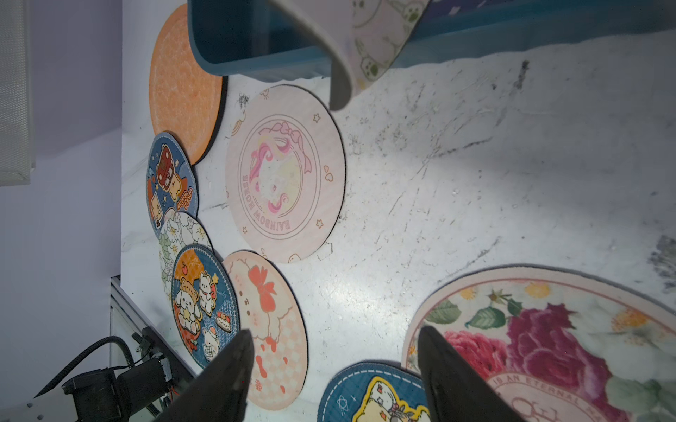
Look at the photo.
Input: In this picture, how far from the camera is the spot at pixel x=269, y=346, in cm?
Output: 28.4
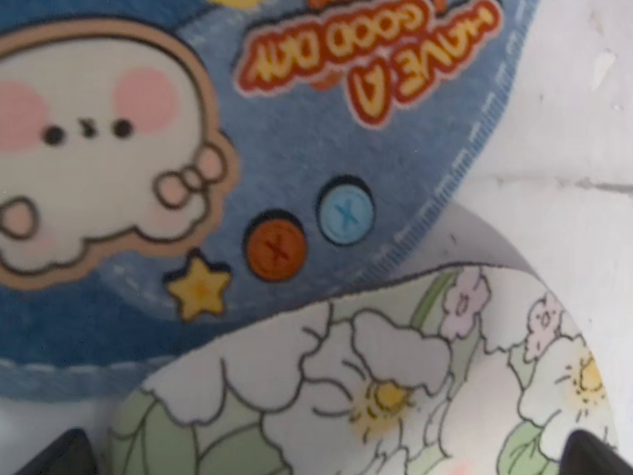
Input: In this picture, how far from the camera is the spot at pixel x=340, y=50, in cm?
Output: 8.6
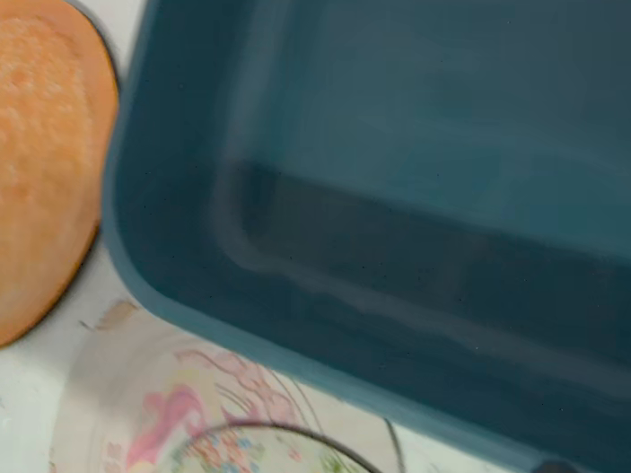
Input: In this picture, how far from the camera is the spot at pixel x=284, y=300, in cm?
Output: 26.2
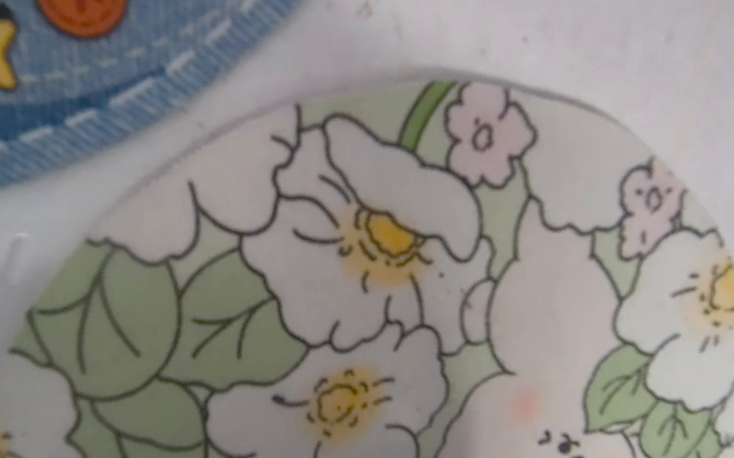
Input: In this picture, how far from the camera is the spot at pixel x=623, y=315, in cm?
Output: 10.6
